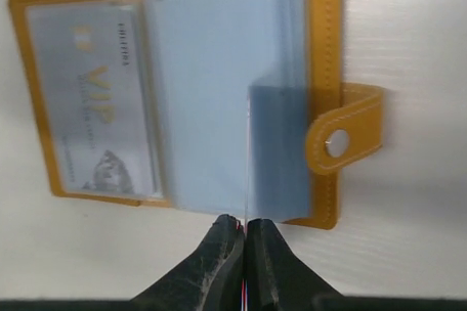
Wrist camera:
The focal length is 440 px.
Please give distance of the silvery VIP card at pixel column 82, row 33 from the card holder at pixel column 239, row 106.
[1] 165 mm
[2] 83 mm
2
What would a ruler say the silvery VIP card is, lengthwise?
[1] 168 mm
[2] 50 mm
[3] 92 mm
3
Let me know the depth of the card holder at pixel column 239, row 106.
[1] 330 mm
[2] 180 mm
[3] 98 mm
2
